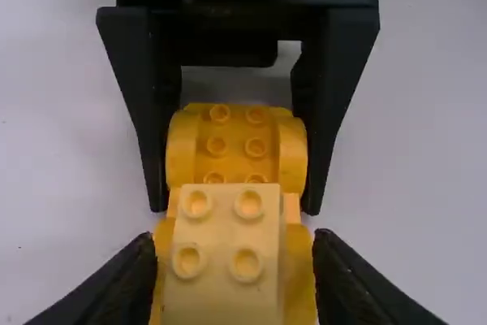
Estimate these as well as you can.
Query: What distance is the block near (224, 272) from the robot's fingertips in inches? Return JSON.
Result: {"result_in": 0.6}
